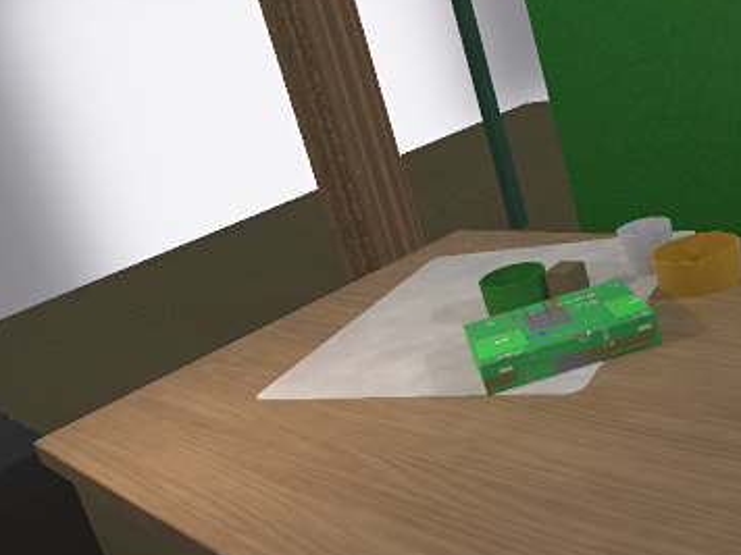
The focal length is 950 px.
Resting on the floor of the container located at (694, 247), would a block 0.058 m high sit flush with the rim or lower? no
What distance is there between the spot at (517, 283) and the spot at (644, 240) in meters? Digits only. 0.148
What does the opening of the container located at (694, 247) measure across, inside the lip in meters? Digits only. 0.088
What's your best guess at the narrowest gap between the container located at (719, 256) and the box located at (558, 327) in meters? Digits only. 0.041
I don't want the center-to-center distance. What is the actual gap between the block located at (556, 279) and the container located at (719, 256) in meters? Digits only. 0.072
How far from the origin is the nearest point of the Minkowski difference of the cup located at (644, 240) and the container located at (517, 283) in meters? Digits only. 0.090
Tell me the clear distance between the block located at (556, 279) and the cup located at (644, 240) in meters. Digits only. 0.054
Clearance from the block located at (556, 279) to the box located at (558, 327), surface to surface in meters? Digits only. 0.033
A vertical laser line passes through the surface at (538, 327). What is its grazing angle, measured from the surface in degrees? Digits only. 90
